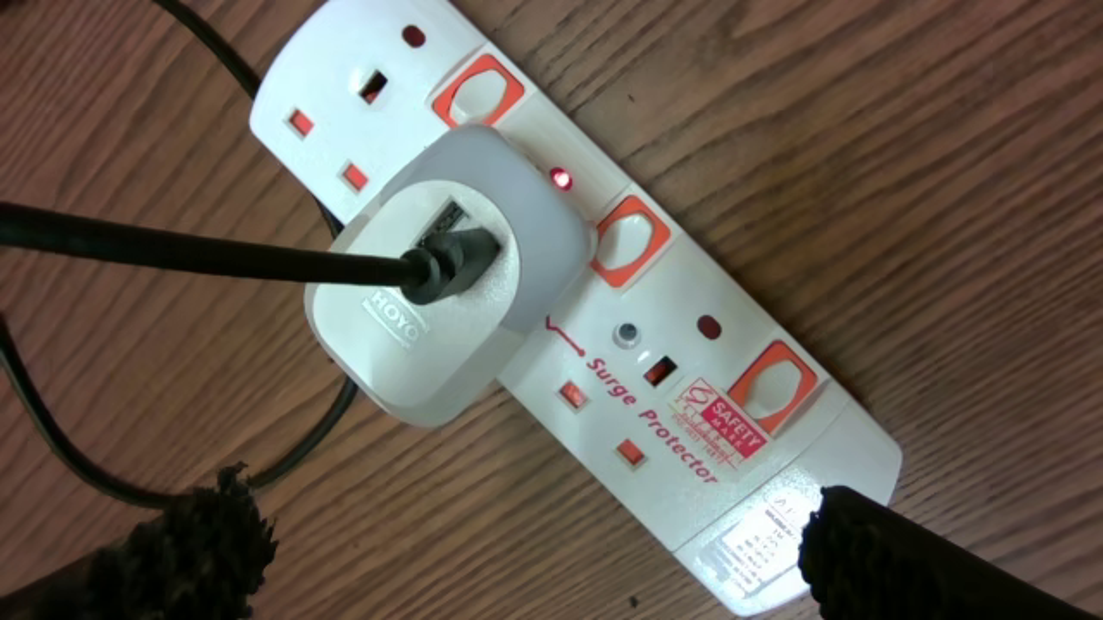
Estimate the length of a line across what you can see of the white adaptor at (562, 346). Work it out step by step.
Real span: about 20.0 cm
Edges: (272, 64), (802, 579)
Span in the image = sqrt((802 - 272)^2 + (579 - 64)^2) = 739 px
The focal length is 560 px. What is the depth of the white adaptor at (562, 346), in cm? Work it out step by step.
Depth = focal length * real span / span in the image = 560 * 20.0 / 739 = 15.2 cm
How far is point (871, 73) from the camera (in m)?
0.148
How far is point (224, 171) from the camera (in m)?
0.191
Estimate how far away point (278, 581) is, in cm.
21.9
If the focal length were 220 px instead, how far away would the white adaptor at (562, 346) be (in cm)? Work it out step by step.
Depth = focal length * real span / span in the image = 220 * 20.0 / 739 = 6.0 cm
